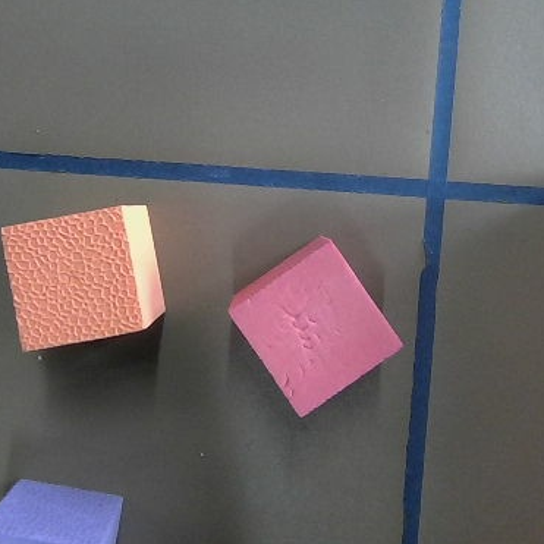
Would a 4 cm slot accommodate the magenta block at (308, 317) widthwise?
No.

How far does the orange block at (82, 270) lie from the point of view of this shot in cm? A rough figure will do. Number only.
32

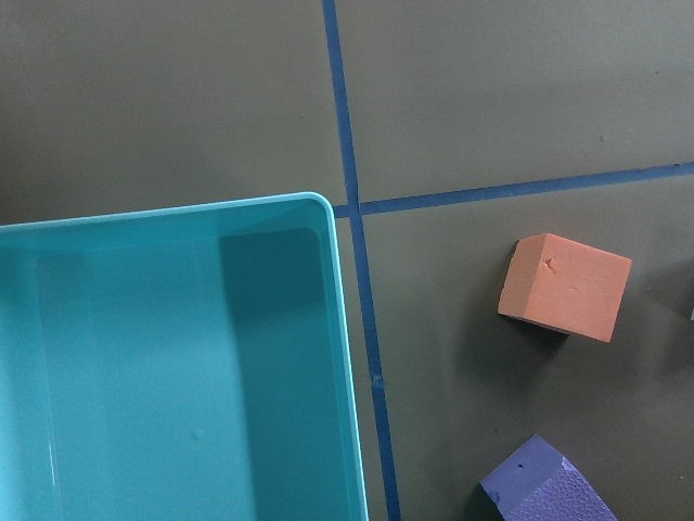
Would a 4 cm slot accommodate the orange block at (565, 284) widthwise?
No.

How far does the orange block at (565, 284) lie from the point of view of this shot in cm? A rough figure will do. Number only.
35

